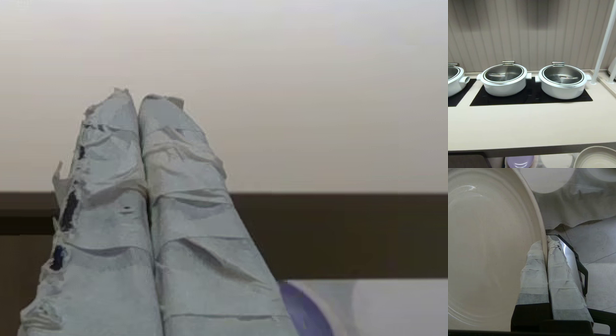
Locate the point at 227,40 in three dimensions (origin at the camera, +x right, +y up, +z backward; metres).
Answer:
(0.001, 0.101, -0.522)

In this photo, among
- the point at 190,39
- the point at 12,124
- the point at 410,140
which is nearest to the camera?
the point at 12,124

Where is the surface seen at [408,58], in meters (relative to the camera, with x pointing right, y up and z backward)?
(0.138, 0.085, -0.540)

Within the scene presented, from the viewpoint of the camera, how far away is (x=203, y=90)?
1.531 ft

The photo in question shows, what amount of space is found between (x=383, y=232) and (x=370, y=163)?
0.045 m

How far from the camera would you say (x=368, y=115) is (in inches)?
18.73

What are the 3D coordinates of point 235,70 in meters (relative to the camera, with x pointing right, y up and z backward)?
(0.007, 0.073, -0.493)

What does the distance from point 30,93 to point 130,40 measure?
0.102m

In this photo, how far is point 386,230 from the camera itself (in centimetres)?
44.3

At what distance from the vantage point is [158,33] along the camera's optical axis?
1.687ft

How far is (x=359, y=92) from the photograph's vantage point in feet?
1.631

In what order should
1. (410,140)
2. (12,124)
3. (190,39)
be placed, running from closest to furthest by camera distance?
(12,124) < (410,140) < (190,39)

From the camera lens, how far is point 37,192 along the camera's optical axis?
367 millimetres

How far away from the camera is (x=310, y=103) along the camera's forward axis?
1.565 feet

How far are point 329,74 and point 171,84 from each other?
12.1cm

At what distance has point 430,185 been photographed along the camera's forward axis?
0.432m

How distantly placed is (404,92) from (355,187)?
12.1cm

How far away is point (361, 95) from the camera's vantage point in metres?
0.493

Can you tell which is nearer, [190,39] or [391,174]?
[391,174]

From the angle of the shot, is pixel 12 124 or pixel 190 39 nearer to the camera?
pixel 12 124

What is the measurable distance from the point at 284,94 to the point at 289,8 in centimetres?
12.6

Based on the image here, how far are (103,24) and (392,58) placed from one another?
227 millimetres
